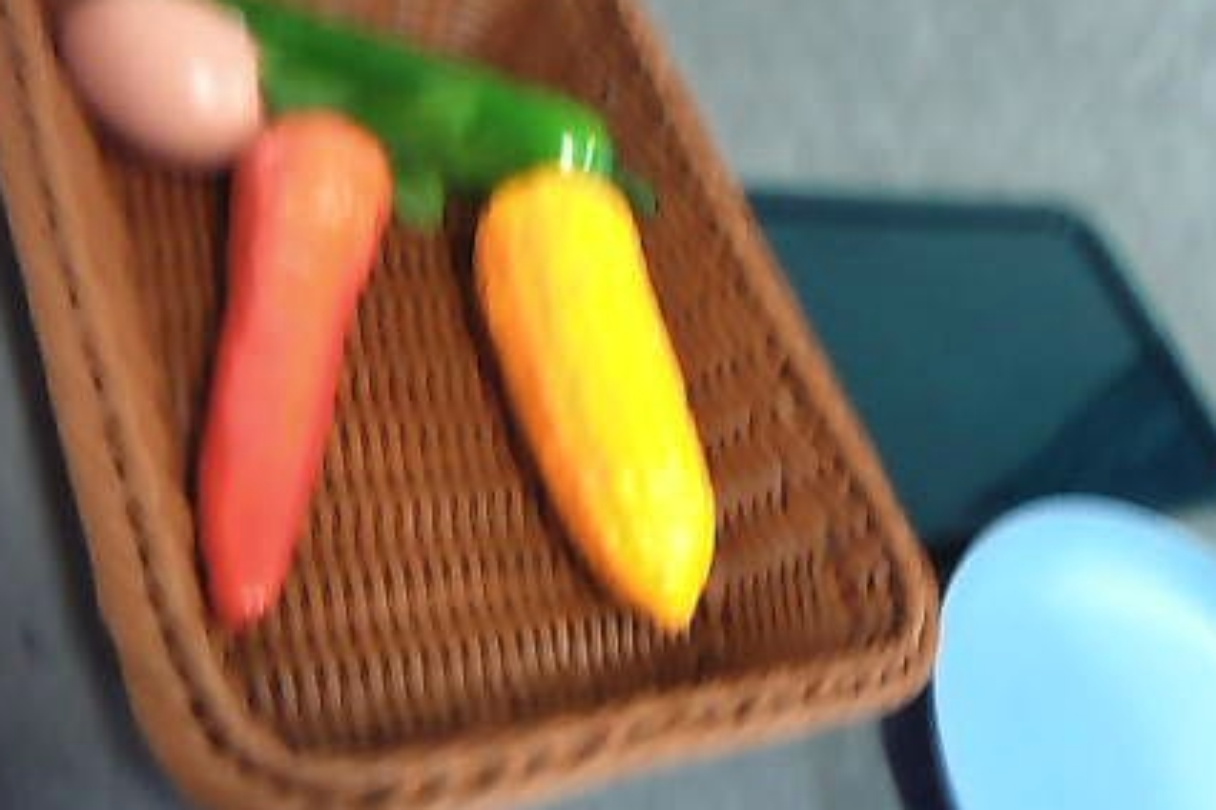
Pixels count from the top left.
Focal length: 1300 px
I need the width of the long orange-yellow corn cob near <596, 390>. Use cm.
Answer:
Approximately 4.8 cm.
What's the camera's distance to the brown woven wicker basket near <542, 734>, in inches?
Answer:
Approximately 10.9 in.
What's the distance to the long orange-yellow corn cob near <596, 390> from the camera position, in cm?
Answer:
Approximately 35.0 cm.
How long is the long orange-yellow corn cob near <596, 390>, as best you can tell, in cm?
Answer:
Approximately 14.1 cm.
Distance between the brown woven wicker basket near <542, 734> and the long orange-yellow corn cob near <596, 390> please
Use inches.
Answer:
Approximately 4.4 in.
